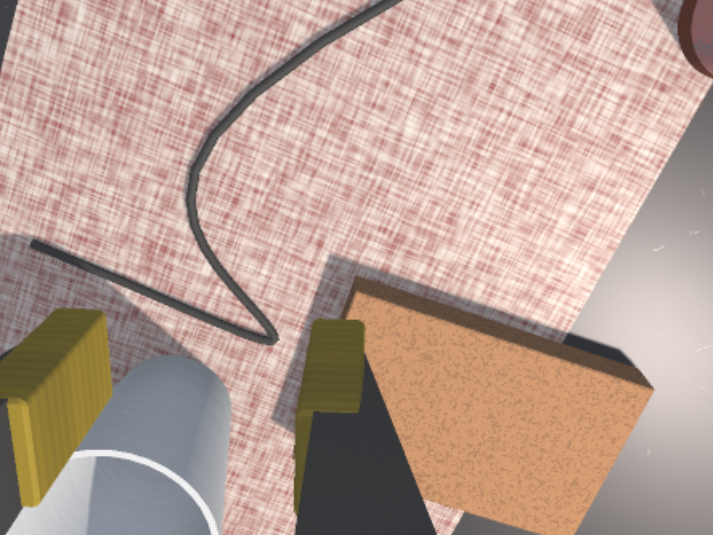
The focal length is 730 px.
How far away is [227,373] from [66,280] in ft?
0.32

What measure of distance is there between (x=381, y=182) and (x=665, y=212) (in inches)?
5.62

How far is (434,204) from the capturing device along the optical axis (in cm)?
36.1

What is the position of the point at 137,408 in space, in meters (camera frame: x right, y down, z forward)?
(-0.097, 0.063, 0.321)

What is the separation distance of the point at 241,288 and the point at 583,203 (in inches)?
7.01

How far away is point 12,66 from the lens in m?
0.34

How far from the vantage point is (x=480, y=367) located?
36.4cm

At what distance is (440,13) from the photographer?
332 millimetres

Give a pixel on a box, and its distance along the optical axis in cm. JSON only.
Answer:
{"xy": [497, 408], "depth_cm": 37.2}

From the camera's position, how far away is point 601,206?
0.36 metres

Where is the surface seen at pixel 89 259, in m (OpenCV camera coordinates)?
(-0.137, -0.004, 0.372)

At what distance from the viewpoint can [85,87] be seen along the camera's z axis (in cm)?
34.3

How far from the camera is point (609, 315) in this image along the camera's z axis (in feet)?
1.25

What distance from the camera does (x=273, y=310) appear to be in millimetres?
381

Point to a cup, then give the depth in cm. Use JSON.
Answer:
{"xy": [129, 511], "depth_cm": 36.4}
